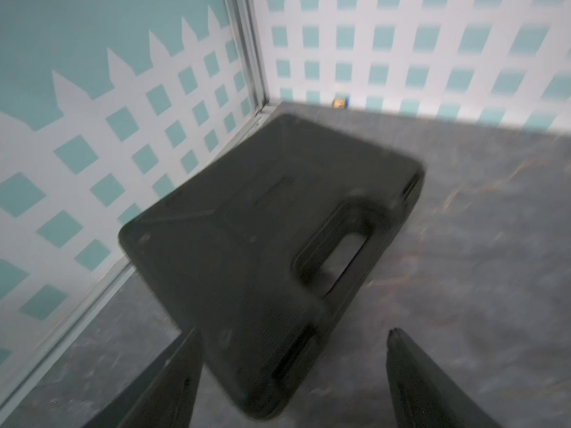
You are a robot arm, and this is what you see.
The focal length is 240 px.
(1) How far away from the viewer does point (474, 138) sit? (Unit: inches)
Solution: It's 14.0 inches away.
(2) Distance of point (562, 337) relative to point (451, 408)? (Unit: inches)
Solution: Around 8.8 inches.
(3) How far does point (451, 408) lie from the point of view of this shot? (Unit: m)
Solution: It's 0.060 metres away.
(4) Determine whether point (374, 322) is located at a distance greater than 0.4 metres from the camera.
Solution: no
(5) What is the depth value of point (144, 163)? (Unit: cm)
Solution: Estimated at 34.9 centimetres.
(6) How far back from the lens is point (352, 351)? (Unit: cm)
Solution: Looks like 19.6 centimetres.
